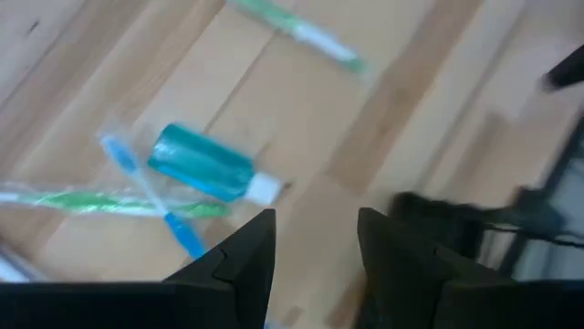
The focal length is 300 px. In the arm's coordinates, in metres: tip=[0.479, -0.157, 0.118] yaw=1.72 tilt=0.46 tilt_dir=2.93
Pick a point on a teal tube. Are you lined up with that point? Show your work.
Teal tube: at (203, 164)
Spot straight below the gripper: (280, 204)
Offset right in the picture ≈ -0.057 m
Offset up in the picture ≈ 0.029 m
Picture right, in the arm's axes = (cos(yaw), sin(yaw)) = (cos(1.72), sin(1.72)) = (-0.149, 0.989)
Picture up, in the arm's axes = (-sin(yaw), cos(yaw)) = (-0.989, -0.149)
Move = offset right × picture right + offset up × picture up = -0.057 × (-0.149, 0.989) + 0.029 × (-0.989, -0.149) = (-0.020, -0.061) m
New position = tip + move = (0.479, -0.157) + (-0.020, -0.061) = (0.459, -0.218) m
Length of the move = √((-0.020)² + (-0.061)²) = 0.064 m
Lined up (within 0.02 m)? 0.064 ≥ 0.02, so no
